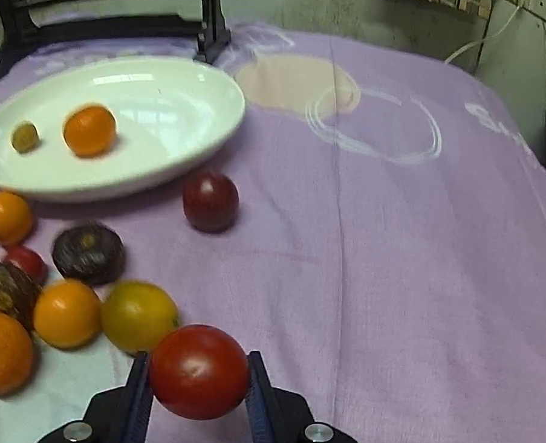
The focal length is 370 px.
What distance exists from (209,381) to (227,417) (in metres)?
0.08

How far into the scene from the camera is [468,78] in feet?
1.73

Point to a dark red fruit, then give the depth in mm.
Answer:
[211,202], 233 mm

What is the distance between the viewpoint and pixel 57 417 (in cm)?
14.5

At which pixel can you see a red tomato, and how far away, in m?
(199, 371), 0.096 m

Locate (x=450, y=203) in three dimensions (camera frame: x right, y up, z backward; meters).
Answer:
(0.155, 0.019, -0.297)

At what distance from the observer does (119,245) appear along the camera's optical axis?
0.691ft

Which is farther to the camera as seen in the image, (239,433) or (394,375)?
(394,375)

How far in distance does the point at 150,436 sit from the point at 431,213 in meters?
0.25

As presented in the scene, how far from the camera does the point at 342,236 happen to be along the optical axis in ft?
0.84

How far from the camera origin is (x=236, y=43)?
1.714 feet

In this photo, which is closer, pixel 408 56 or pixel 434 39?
pixel 408 56

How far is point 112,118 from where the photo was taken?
0.928 ft

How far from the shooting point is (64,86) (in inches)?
14.25

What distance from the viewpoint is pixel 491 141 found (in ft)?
1.28

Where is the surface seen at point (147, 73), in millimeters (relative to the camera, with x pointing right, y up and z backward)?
(-136, 176, -391)

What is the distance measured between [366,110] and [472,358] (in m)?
0.28

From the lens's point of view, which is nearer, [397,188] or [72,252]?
[72,252]

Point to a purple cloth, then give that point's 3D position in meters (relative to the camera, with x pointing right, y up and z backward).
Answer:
[409,280], at (0.092, -0.036, -0.235)

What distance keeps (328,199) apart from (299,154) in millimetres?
60
